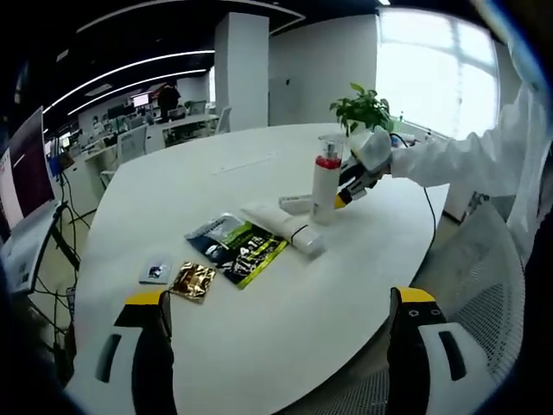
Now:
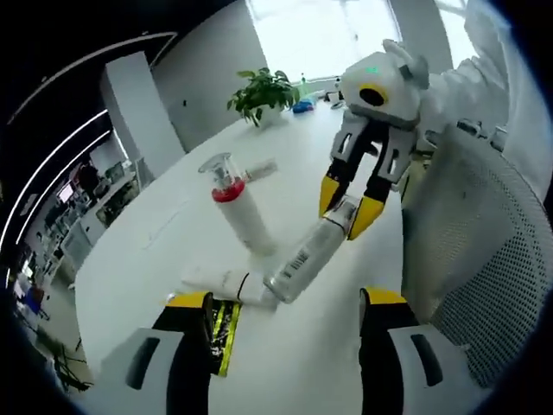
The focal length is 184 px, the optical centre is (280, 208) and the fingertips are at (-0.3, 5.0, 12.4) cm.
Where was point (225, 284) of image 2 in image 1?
[286, 223]
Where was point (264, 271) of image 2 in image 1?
[316, 232]
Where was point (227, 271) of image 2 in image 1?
[290, 217]
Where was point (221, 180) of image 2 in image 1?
[329, 152]
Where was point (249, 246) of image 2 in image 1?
[314, 209]
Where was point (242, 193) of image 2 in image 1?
[336, 169]
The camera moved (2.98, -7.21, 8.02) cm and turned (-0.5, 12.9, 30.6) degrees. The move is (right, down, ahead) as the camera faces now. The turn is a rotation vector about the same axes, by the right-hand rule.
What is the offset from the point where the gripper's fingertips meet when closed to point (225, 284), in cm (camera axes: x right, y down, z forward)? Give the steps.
Same point in image 1: (286, 223)
Lens distortion: too large to triangulate
Depth by eye ~ 23.7 cm
Right of the camera ~ -7.7 cm
Down from the camera ~ 10.7 cm
From the fingertips = (right, down, depth) - fingertips = (-7.7, 10.7, 23.7) - (-0.3, 5.0, 12.4) = (-7.4, 5.7, 11.3) cm
Between the fingers? no
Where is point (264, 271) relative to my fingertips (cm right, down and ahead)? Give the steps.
Same point in image 1: (316, 232)
Lens distortion: small
Without the rotation = (316, 232) rotated by (0.5, -12.9, -30.6) degrees = (283, 219)
Shift in y = 219 - 271 = -52 px
Pixels from centre = 219 - 208 = 11 px
Depth = (focal length * move down - pixels from centre * move ahead) / shift = (184 * (-7.21) - 11 * 8.02) / (-52) = (-1326.64 - 88.22) / (-52) = -1414.86 / (-52) = 27.2 cm
Right of the camera ~ -2.4 cm
Down from the camera ~ 9.7 cm
From the fingertips = (right, down, depth) - fingertips = (-2.4, 9.7, 27.2) - (-0.3, 5.0, 12.4) = (-2.1, 4.7, 14.8) cm
Between the fingers? no
